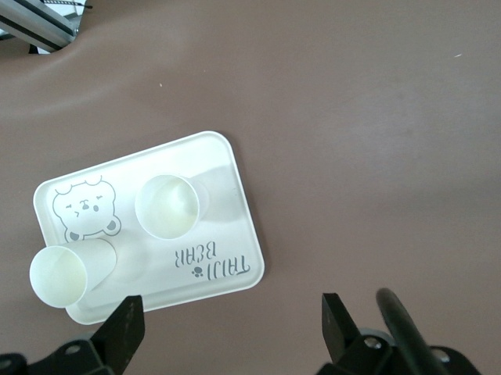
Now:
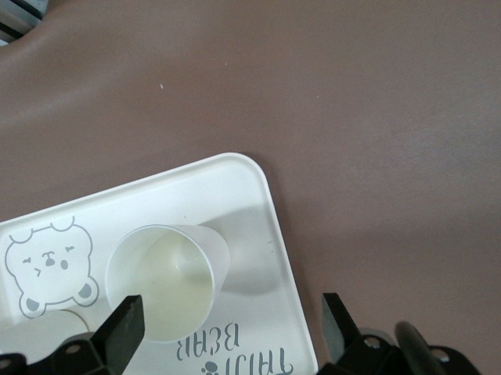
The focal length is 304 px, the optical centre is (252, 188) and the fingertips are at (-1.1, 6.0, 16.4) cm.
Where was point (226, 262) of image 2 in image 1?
[207, 201]
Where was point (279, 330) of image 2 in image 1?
[240, 244]
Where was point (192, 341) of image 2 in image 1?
[185, 254]
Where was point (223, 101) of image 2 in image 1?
[203, 96]
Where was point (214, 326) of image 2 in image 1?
[199, 244]
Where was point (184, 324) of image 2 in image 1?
[179, 242]
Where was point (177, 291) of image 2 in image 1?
[175, 219]
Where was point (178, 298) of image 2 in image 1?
[177, 222]
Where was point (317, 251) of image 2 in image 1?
[265, 195]
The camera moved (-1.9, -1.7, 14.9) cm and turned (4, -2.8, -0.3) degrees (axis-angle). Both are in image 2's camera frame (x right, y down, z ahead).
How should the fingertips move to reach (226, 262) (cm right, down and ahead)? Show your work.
Same point in image 1: (207, 201)
Lens distortion: small
Corrected for the turn = (207, 201) rotated by (-4, 2.8, 0.3) degrees = (222, 222)
Disparity in y = 222 - 262 = -40 px
Pixels from centre = 222 - 188 = 34 px
Depth = (focal length × move down - pixels from centre × move ahead) / disparity = (304 × (-1.7) - 34 × 14.9) / (-40) = (-516.8 - 506.6) / (-40) = -1023.4 / (-40) = 25.6 cm
Right of the camera = (x - centre x) × depth / focal length = (226 - 252) × 25.6 / 304 = -2.2 cm
Down from the camera = (y - centre y) × depth / focal length = (262 - 188) × 25.6 / 304 = 6.2 cm
Offset = (right, down, depth) - fingertips = (-2.2, 6.2, 25.6) - (-1.1, 6.0, 16.4) = (-1.1, 0.2, 9.2) cm
Between the fingers? no
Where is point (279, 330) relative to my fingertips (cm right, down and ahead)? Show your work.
Same point in image 1: (240, 244)
Lens distortion: small
Corrected for the turn = (240, 244) rotated by (-4, 2.8, 0.3) degrees = (254, 266)
Disparity in y = 266 - 330 = -64 px
Pixels from centre = 266 - 188 = 78 px
Depth = (focal length × move down - pixels from centre × move ahead) / disparity = (304 × (-1.7) - 78 × 14.9) / (-64) = (-516.8 - 1162.2) / (-64) = -1679 / (-64) = 26.2 cm
Right of the camera = (x - centre x) × depth / focal length = (279 - 252) × 26.2 / 304 = 2.3 cm
Down from the camera = (y - centre y) × depth / focal length = (330 - 188) × 26.2 / 304 = 12.2 cm
Offset = (right, down, depth) - fingertips = (2.3, 12.2, 26.2) - (-1.1, 6.0, 16.4) = (3.4, 6.2, 9.8) cm
Between the fingers? no
